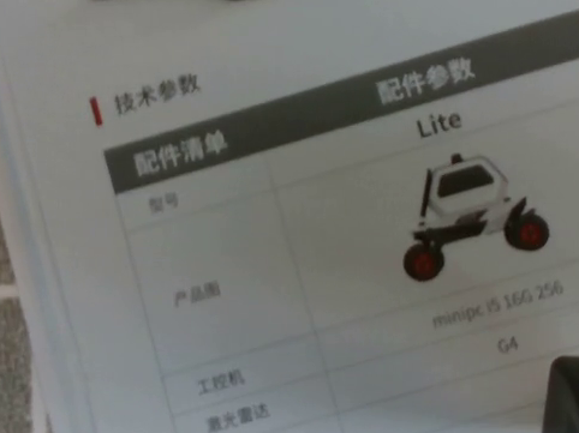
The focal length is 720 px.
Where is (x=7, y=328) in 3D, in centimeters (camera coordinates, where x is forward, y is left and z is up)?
(16.1, 6.1, -2.4)

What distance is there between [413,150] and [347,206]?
0.019m

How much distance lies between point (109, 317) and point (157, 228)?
0.022 m

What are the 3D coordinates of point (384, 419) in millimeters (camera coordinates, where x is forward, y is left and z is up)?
(152, -20, -43)

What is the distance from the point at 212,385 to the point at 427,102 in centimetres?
7.8

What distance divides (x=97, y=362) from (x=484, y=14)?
11.6cm

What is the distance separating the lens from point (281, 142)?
16.4 centimetres

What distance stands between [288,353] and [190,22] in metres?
0.079

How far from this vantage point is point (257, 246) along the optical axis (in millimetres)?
160

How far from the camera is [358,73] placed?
16.6cm

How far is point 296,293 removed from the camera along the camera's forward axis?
158mm

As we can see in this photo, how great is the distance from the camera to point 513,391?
15.3 cm

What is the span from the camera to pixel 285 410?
0.153 meters

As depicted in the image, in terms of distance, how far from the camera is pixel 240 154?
16.4 cm

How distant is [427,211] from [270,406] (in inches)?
2.13

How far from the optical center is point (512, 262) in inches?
6.12

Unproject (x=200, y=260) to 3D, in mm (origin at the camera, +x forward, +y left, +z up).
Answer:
(161, 20, -10)

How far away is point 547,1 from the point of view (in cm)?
16.5
